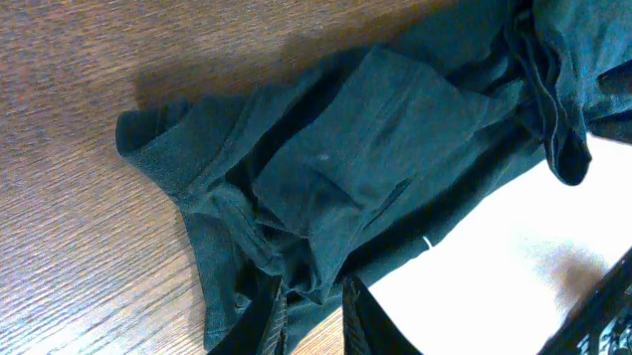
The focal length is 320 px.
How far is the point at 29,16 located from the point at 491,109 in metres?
0.211

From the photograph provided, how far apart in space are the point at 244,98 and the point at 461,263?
22.5 cm

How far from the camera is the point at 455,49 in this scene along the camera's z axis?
0.607ft

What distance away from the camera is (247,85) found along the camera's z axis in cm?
15.0

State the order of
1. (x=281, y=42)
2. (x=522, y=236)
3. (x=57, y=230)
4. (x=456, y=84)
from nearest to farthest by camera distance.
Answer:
1. (x=57, y=230)
2. (x=281, y=42)
3. (x=456, y=84)
4. (x=522, y=236)

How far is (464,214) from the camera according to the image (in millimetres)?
216

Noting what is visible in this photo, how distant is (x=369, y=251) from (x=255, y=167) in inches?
3.83

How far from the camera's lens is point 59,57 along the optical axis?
0.379 ft

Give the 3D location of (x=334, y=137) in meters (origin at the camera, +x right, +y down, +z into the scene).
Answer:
(0.008, -0.017, 0.138)

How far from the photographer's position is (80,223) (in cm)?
13.0

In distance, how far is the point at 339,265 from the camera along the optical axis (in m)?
0.152

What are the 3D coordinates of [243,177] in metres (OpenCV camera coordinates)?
(-0.030, 0.000, 0.133)

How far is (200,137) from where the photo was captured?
0.369 ft

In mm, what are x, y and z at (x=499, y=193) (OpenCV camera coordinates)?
(152, 13, 266)

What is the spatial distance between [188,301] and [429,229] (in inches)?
5.73

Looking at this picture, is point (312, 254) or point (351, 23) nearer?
point (312, 254)

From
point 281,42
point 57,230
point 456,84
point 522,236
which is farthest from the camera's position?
point 522,236

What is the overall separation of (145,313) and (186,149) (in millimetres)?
91

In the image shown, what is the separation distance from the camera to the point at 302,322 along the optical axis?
0.190 m

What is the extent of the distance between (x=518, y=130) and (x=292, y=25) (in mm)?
184

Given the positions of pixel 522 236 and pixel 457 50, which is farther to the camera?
pixel 522 236

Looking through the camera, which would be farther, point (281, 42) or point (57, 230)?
point (281, 42)

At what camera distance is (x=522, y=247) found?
1.001ft
